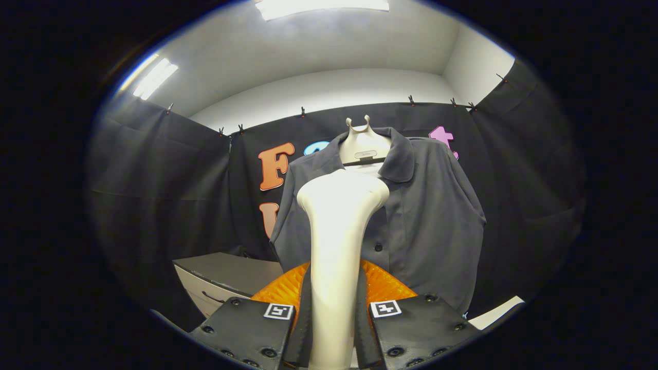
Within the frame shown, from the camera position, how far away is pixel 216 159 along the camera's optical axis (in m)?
1.190

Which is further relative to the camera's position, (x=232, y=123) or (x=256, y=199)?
(x=232, y=123)

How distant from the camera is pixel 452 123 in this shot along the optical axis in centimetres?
98.1

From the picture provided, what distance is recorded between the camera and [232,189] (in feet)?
4.190

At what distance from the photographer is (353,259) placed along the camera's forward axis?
0.111 metres

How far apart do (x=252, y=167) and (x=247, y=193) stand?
25.4cm

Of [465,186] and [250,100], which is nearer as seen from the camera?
[465,186]

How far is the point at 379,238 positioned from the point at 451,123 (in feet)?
4.309

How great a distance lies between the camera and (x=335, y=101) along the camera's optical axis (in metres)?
1.765

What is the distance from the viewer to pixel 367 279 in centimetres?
10.0

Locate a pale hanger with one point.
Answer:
[364,146]

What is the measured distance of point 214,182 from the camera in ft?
3.700

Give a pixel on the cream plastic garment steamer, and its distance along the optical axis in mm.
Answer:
[336, 246], 114 mm

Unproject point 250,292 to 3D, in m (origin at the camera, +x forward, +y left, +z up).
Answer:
(0.349, 0.233, -0.327)

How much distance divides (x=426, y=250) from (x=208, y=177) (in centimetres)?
144.5

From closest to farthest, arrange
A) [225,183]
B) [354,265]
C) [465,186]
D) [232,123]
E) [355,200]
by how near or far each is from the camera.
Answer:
[354,265] → [355,200] → [465,186] → [225,183] → [232,123]

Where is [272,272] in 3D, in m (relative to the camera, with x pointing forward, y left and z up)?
(0.549, 0.233, -0.355)

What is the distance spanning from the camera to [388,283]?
0.299 feet

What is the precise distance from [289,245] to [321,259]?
0.254 meters

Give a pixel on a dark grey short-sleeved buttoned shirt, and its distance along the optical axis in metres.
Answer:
(411, 215), 0.308 metres
